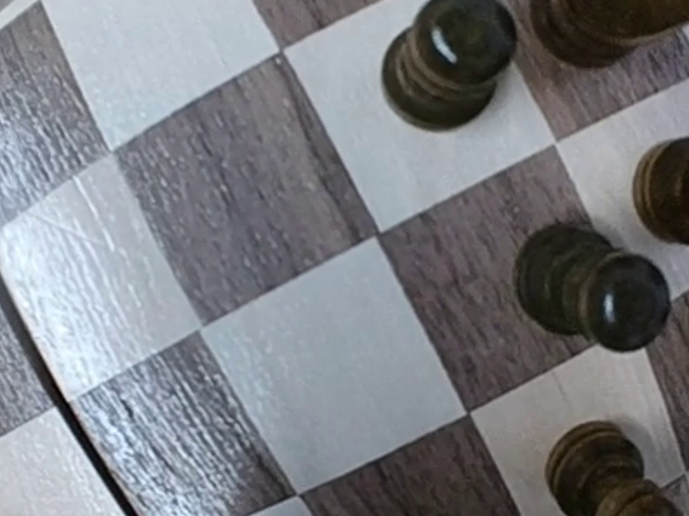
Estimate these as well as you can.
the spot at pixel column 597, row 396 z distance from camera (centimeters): 9
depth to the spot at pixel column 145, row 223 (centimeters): 9
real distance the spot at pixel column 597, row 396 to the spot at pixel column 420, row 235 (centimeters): 4
